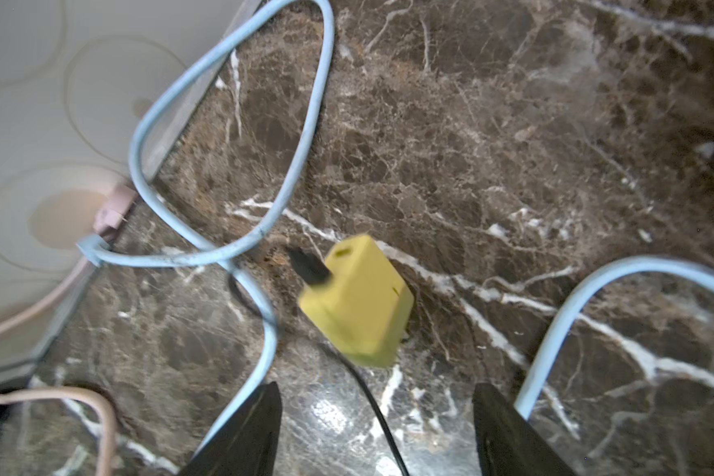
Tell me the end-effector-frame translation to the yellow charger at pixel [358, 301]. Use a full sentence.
The hand-frame displacement from the fingertips to the yellow charger at pixel [358, 301] is 0.3 inches to the left, 0.5 inches up and 1.4 inches forward.
